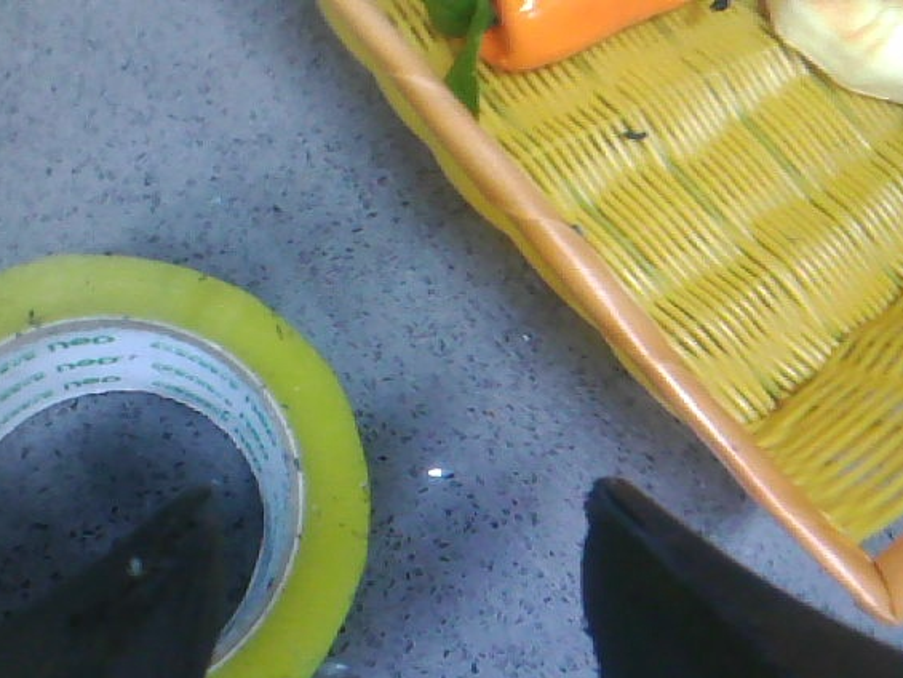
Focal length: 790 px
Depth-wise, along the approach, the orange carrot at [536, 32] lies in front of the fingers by 18.2 centimetres.
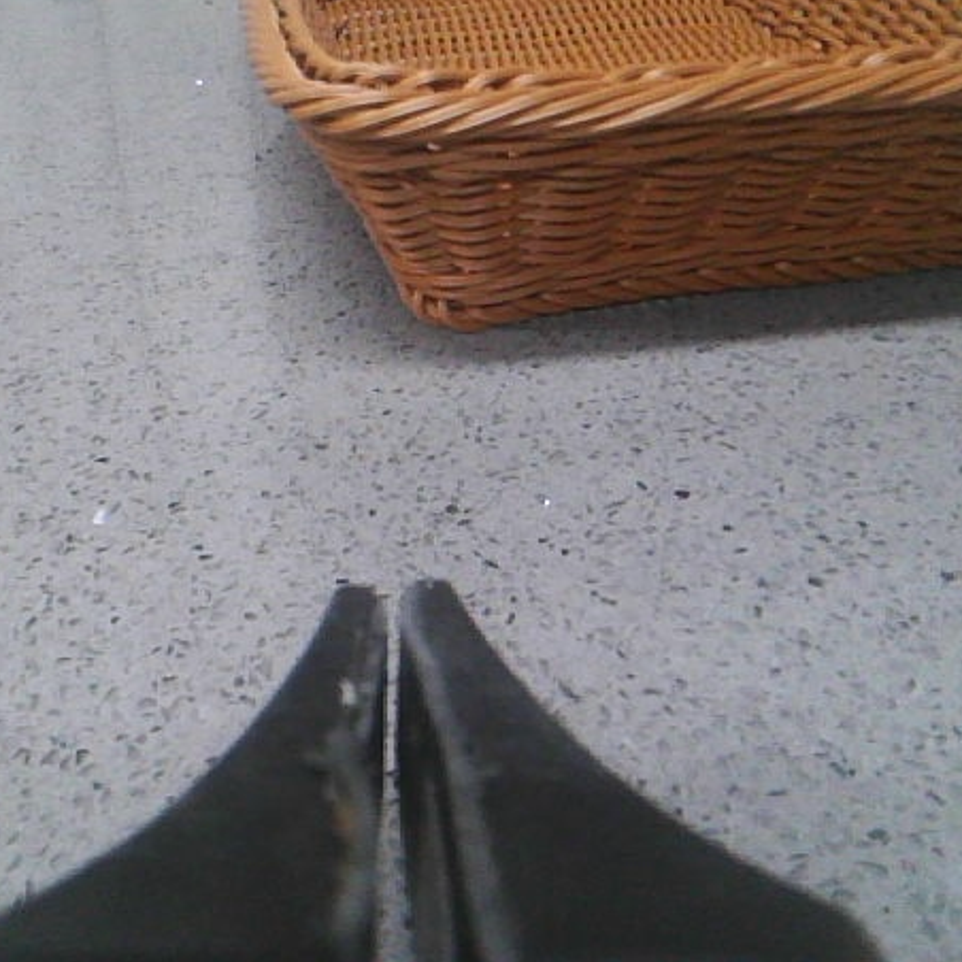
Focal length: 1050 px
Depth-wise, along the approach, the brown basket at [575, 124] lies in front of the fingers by 10.8 centimetres.
